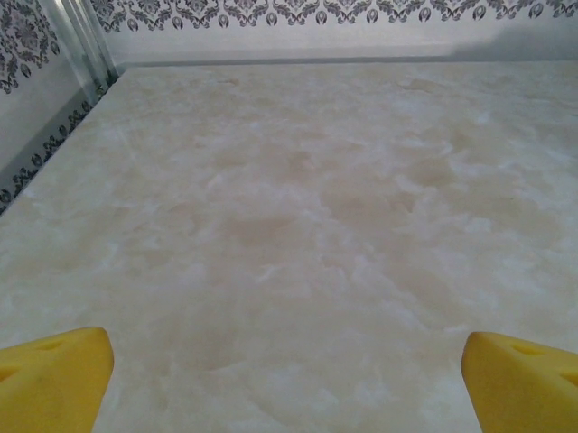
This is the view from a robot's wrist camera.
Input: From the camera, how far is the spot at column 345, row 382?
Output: Approximately 18.7 centimeters.
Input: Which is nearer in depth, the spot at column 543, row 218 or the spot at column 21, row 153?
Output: The spot at column 543, row 218 is nearer the lens.
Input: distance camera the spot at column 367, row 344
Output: About 20.1 centimeters.
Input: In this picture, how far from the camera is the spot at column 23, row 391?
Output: 6.5 centimeters.
